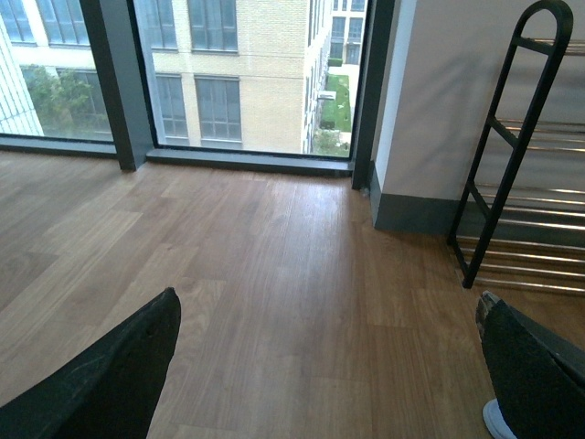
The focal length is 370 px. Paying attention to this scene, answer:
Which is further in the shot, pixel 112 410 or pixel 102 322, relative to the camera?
pixel 102 322

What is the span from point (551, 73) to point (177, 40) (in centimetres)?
119.1

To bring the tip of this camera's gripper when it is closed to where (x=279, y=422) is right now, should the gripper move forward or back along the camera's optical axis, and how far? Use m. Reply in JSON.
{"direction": "forward", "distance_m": 0.483}

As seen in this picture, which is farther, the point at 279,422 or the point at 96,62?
the point at 96,62

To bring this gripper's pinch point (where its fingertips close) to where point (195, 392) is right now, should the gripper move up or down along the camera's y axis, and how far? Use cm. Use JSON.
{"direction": "down", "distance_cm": 26.8}

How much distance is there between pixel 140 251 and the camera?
3.151ft

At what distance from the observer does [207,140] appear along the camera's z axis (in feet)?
4.931

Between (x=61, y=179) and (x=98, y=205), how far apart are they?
29.5 centimetres

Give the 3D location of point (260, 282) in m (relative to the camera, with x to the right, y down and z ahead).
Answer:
(-0.073, 0.136, 0.862)

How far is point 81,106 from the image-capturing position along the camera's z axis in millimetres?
1512

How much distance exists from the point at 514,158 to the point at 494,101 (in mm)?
203

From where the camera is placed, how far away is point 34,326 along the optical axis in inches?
29.18

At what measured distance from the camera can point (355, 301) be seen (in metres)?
0.811

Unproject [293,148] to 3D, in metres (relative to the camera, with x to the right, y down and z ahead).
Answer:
(0.007, -0.306, 1.473)

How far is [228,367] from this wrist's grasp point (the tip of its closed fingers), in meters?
0.627

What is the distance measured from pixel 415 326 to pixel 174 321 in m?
0.736

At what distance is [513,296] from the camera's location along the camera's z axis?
83.3 centimetres

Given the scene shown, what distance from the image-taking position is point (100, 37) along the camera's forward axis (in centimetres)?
118.1

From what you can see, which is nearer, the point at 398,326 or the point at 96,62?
the point at 398,326

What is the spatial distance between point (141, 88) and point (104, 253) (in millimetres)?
731

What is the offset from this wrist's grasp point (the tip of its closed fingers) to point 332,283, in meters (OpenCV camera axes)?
(0.086, 0.116, 0.759)

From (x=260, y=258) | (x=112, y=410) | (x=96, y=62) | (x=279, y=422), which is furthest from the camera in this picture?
(x=96, y=62)

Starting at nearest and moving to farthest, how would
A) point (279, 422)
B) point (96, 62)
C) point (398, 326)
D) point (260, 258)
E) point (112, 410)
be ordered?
point (112, 410)
point (279, 422)
point (398, 326)
point (260, 258)
point (96, 62)

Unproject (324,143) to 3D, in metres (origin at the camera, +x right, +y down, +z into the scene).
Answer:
(0.130, -0.323, 1.448)

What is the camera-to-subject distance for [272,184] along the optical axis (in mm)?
1325

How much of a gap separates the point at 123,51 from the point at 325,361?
1.223 meters

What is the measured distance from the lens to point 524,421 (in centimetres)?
7.9
